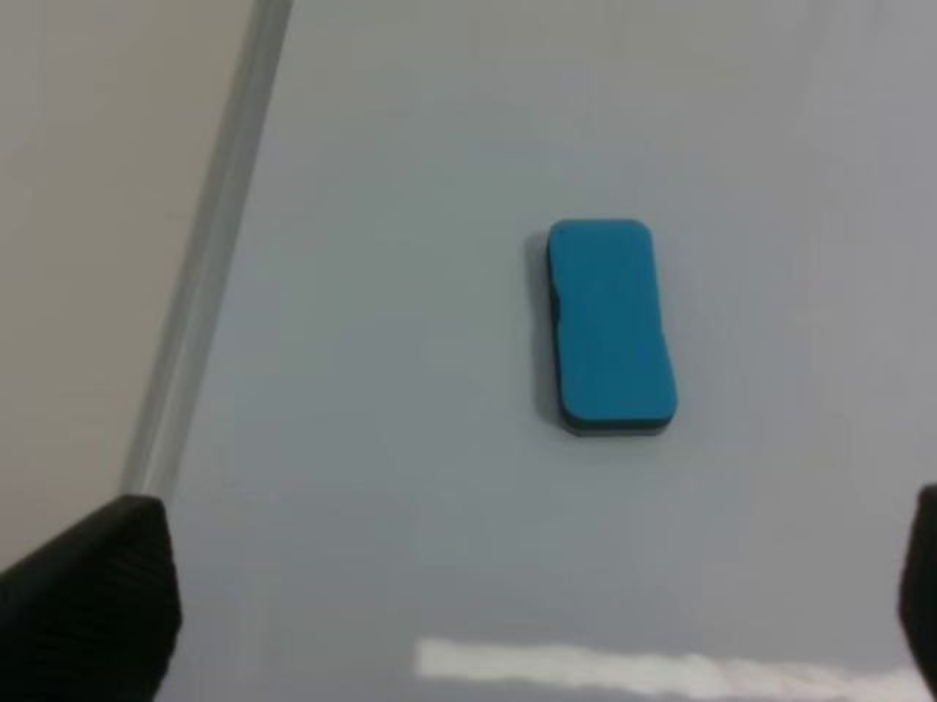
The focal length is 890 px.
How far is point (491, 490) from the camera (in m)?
0.338
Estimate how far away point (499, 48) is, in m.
0.475
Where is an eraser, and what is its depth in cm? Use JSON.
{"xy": [611, 329], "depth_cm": 35.0}
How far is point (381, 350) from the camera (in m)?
0.374
